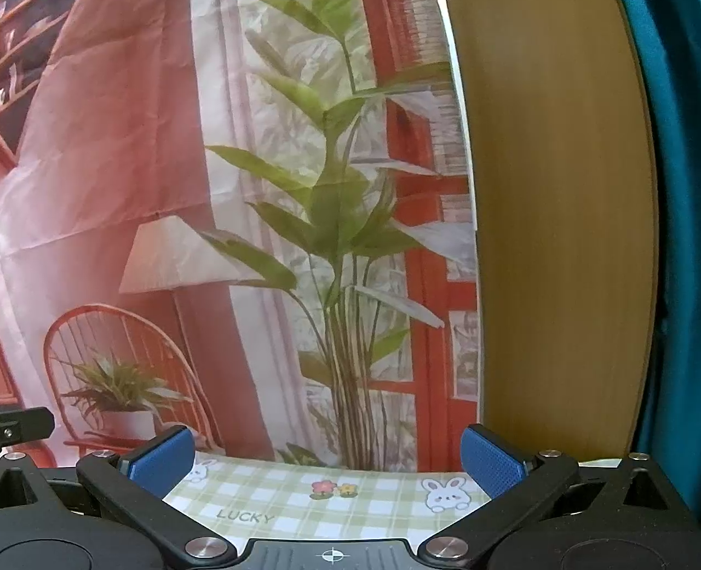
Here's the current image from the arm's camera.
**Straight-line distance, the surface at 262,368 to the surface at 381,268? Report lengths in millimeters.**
274

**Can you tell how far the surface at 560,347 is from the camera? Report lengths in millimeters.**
625

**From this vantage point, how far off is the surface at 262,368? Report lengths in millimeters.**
698

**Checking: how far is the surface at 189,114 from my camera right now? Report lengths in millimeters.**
593

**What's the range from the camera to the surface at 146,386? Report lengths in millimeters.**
741

